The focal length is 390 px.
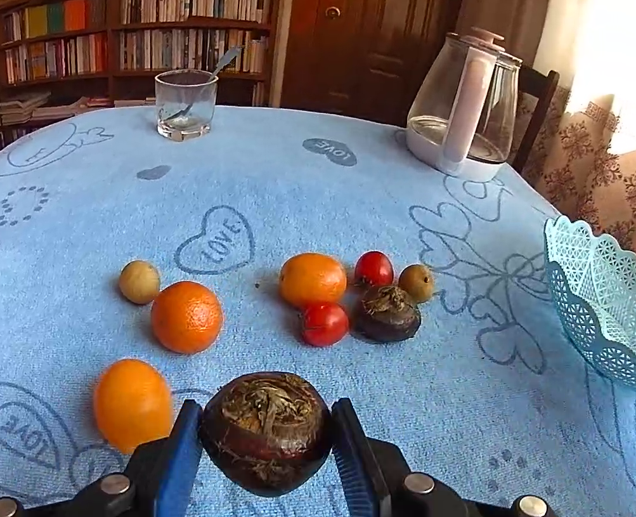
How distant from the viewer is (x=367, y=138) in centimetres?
53.5

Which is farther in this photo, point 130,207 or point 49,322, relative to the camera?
point 130,207

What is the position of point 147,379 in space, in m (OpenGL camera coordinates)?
(-0.073, -0.052, -0.151)

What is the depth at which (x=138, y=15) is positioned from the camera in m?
1.525

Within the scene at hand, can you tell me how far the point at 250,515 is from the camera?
0.451ft

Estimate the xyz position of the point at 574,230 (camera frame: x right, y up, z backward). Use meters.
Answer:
(0.272, 0.038, -0.347)

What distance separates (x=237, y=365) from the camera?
0.205 metres

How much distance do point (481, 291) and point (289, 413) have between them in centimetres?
24.4

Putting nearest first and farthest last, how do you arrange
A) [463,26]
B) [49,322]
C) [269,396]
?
[269,396] < [49,322] < [463,26]

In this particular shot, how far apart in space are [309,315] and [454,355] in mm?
102

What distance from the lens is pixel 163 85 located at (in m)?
0.397

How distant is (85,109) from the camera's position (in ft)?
5.740

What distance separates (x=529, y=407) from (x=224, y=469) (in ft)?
0.687

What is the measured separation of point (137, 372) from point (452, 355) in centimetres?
19.0

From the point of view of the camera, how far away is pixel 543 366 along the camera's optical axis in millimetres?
248

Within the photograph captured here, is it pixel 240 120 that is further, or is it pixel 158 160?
pixel 240 120

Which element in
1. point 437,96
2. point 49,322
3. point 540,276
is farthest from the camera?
point 437,96

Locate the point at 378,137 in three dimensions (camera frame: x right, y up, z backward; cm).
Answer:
(9.1, 17.6, -54.6)

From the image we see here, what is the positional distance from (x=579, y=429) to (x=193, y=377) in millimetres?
256

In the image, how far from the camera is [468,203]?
0.426 meters

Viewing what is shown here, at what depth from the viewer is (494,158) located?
1.608 ft

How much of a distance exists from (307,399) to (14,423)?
0.154 meters
